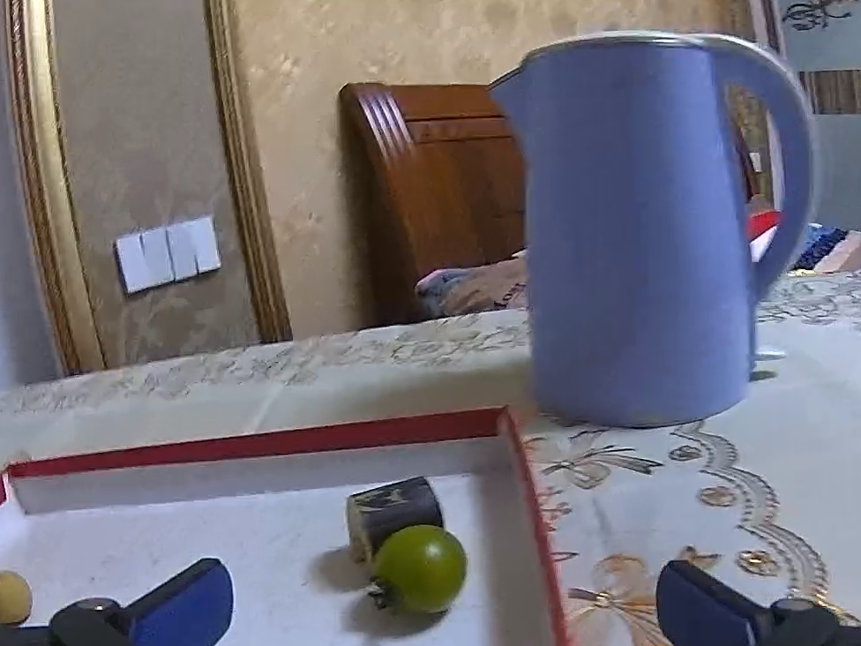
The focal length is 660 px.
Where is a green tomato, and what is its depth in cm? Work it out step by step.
Location: (420, 564)
Opposite edges: (373, 569), (466, 569)
Apparent size = 466 - 373 = 93 px
Physical size: about 3.4 cm
Depth = focal length * physical size / apparent size = 660 * 3.4 / 93 = 24.1 cm
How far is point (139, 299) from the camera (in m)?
0.973
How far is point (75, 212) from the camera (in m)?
0.870
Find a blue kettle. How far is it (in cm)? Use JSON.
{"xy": [646, 289], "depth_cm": 35.8}
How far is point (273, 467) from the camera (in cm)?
34.5
